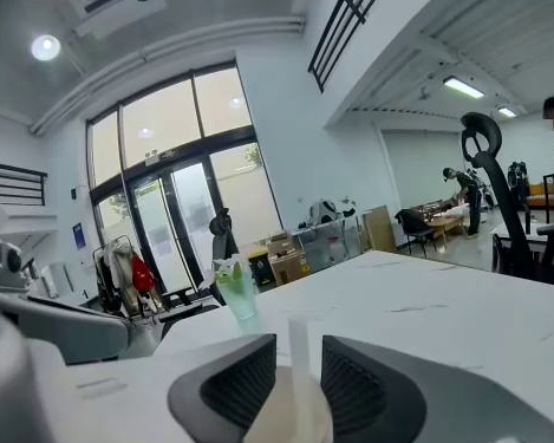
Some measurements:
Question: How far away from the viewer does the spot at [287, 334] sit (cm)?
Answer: 27.2 cm

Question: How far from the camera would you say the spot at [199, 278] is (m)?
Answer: 2.947 m

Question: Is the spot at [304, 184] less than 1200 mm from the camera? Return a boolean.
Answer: false

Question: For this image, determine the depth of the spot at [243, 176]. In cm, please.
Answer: 309.3 cm

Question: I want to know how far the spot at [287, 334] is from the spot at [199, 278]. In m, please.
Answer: 3.118 m

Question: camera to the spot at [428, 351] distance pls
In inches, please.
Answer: 5.1 in

